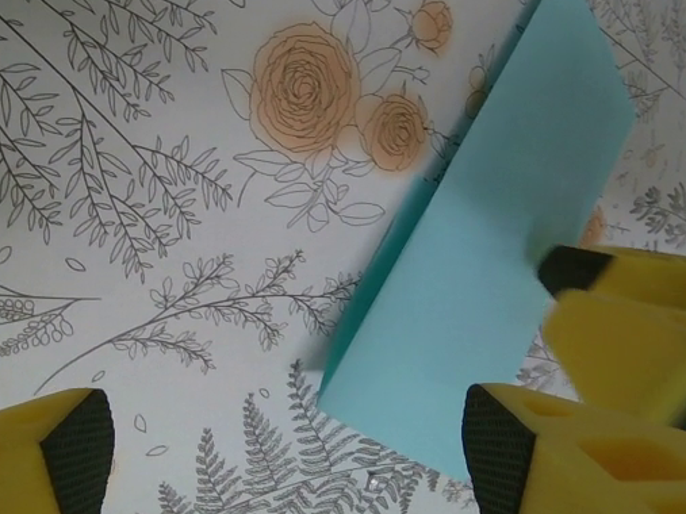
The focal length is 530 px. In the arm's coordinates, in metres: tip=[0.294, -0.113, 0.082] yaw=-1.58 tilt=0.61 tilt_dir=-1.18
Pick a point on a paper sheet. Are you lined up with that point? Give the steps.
Paper sheet: at (45, 80)
Going straight down, the gripper lands at: (154, 292)
Gap right in the picture ≈ -0.023 m
Gap up in the picture ≈ 0.059 m
Picture right, in the arm's axes = (cos(yaw), sin(yaw)) = (cos(-1.58), sin(-1.58)) = (-0.009, -1.000)
Picture up, in the arm's axes = (-sin(yaw), cos(yaw)) = (1.000, -0.009)
Move = gap right × picture right + gap up × picture up = -0.023 × (-0.009, -1.000) + 0.059 × (1.000, -0.009) = (0.059, 0.022) m
Target = tip + move = (0.294, -0.113) + (0.059, 0.022) = (0.353, -0.091) m
Distance to move = √(0.059² + 0.022²) = 0.063 m
Lined up (within 0.02 m)? 0.063 ≥ 0.02, so no
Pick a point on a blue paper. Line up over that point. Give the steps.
Blue paper: at (451, 323)
Going straight down, the gripper lands at: (154, 292)
Gap right in the picture ≈ 0.113 m
Gap up in the picture ≈ -0.035 m
Picture right, in the arm's axes = (cos(yaw), sin(yaw)) = (cos(-1.58), sin(-1.58)) = (-0.009, -1.000)
Picture up, in the arm's axes = (-sin(yaw), cos(yaw)) = (1.000, -0.009)
Move = gap right × picture right + gap up × picture up = 0.113 × (-0.009, -1.000) + (-0.035) × (1.000, -0.009) = (-0.036, -0.113) m
Target = tip + move = (0.294, -0.113) + (-0.036, -0.113) = (0.258, -0.226) m
Distance to move = √((-0.036)² + (-0.113)²) = 0.119 m
Lined up to begin with (within 0.02 m)? 0.119 ≥ 0.02, so no
